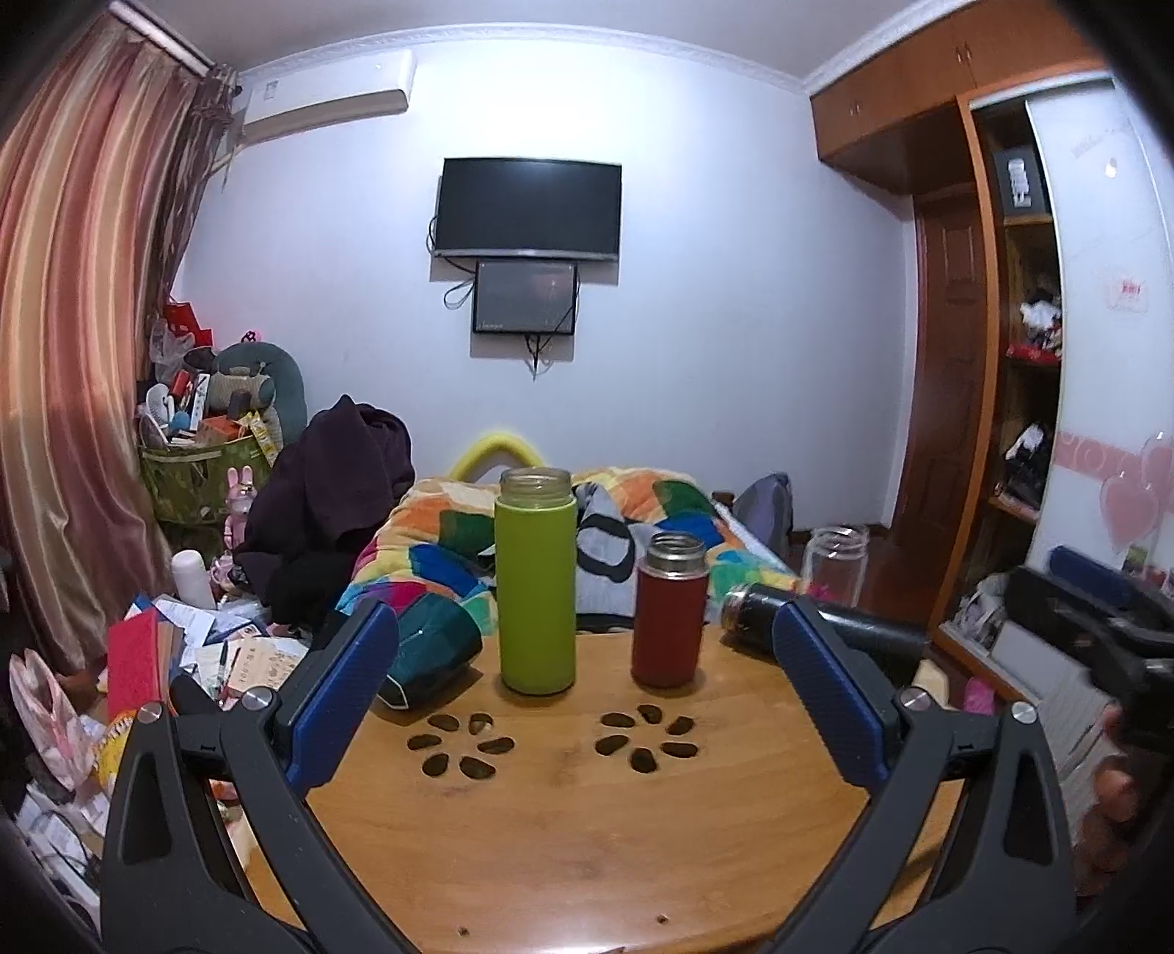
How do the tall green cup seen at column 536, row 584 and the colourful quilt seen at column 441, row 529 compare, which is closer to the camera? The tall green cup
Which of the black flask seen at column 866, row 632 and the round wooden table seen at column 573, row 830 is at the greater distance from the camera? The black flask
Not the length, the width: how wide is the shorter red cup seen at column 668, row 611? 0.057 m
